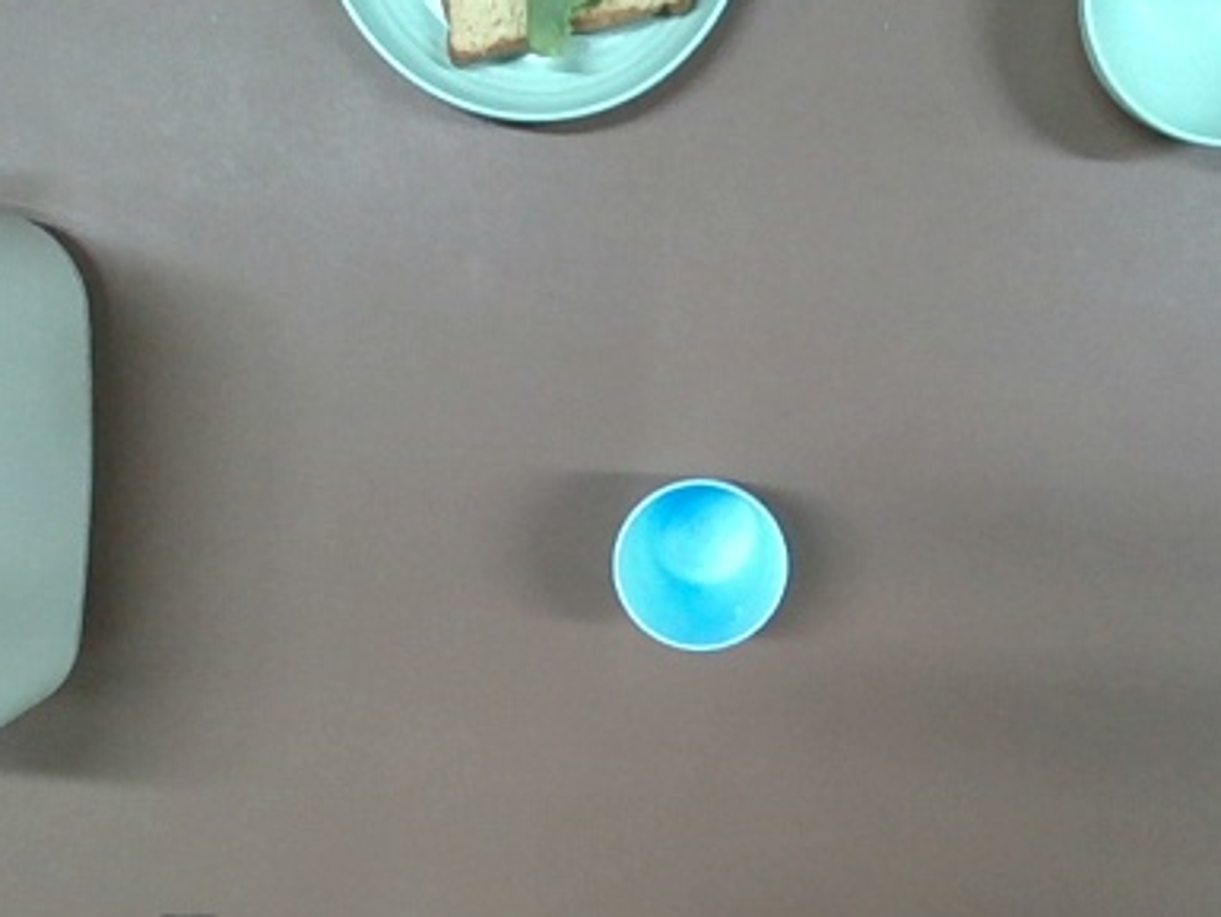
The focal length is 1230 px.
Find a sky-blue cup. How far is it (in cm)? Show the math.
Pixel: (699, 563)
Endpoints: (613, 564), (788, 564)
Size in pixels = 788 - 613 = 175 px
Physical size ≈ 8.4 cm
Depth = focal length × physical size / size in pixels = 1230 × 8.4 / 175 = 59.0 cm
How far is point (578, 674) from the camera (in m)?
0.644
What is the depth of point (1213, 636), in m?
0.634
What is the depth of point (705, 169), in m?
0.595
